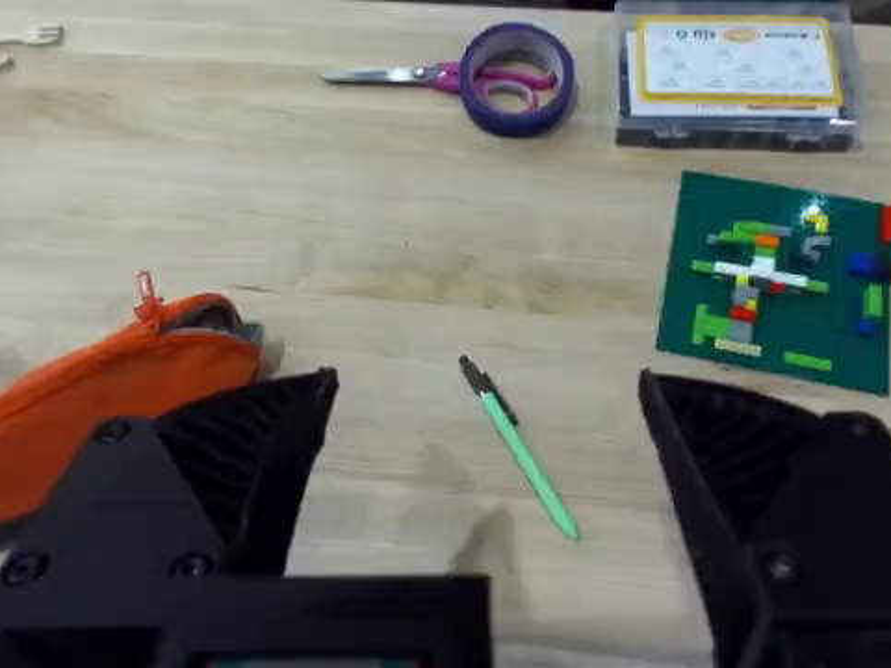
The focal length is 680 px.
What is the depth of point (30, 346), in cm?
51.8
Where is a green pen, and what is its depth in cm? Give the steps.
Position in the image: (496, 407)
Opposite edges: (465, 356), (576, 538)
Size in pixels = sqrt((576 - 465)^2 + (538 - 356)^2) = 213 px
Real size ≈ 14.6 cm
Depth = focal length * real size / size in pixels = 680 * 14.6 / 213 = 46.6 cm
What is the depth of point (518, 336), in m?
0.504
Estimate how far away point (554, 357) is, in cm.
49.5
